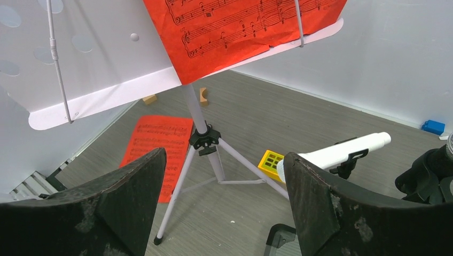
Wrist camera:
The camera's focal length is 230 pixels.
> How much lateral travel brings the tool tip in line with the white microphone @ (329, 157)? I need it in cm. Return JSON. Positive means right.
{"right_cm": 17.8}
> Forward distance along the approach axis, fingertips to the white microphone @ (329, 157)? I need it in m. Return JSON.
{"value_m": 0.134}
